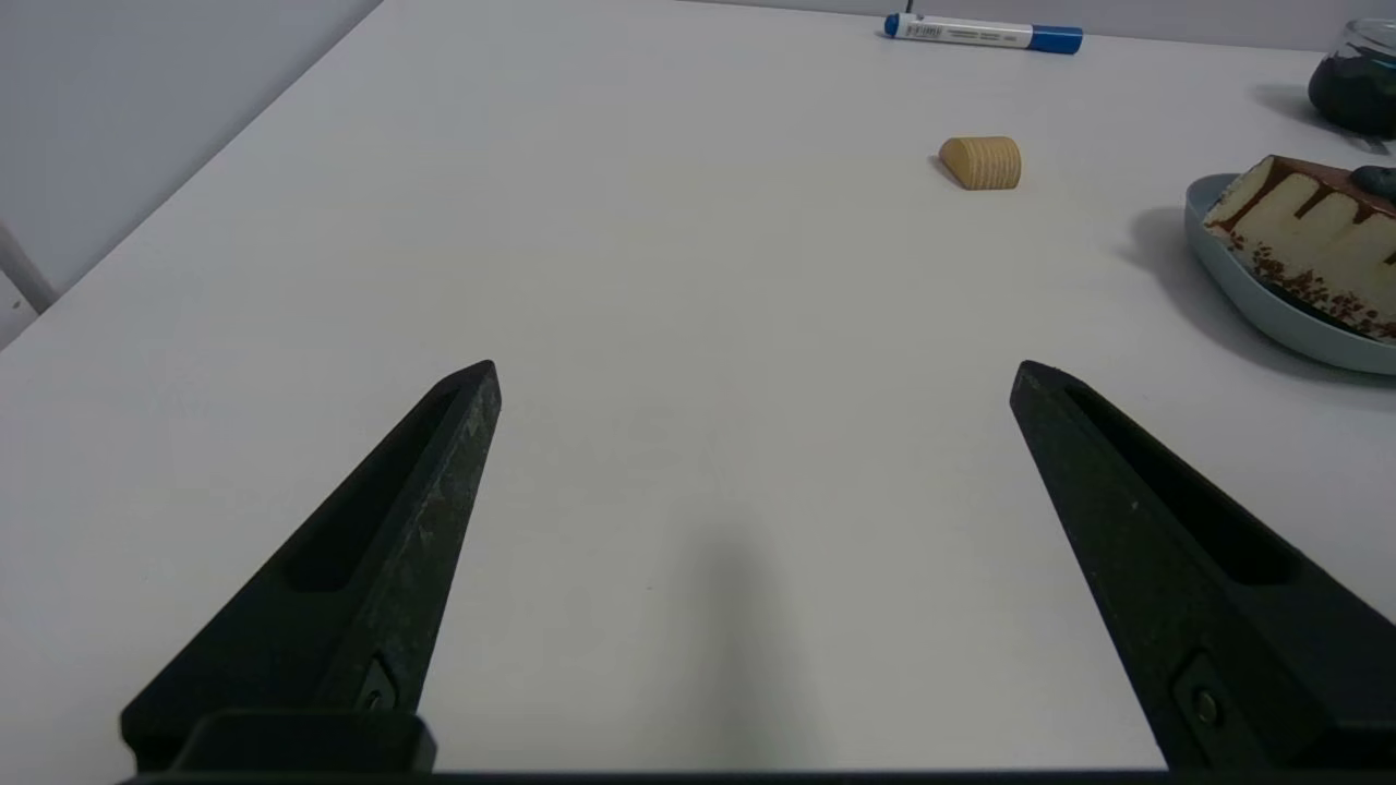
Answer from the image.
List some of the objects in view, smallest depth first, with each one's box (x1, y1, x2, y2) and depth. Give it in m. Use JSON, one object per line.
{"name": "light blue plate", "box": [1186, 174, 1396, 375], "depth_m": 1.303}
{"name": "cake slice", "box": [1203, 156, 1396, 343], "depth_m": 1.336}
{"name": "wooden block", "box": [938, 136, 1021, 190], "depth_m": 1.729}
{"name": "blue marker", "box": [883, 13, 1083, 55], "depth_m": 2.389}

